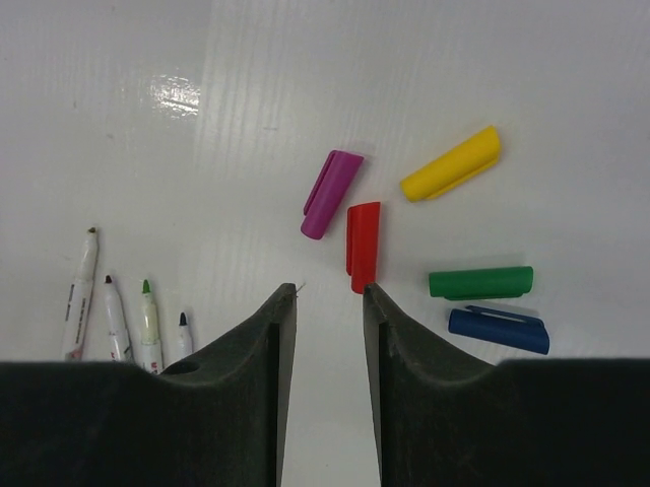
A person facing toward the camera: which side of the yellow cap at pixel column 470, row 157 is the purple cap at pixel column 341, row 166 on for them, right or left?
Right
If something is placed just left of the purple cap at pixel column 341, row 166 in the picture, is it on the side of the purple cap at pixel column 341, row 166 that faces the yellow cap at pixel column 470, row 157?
No
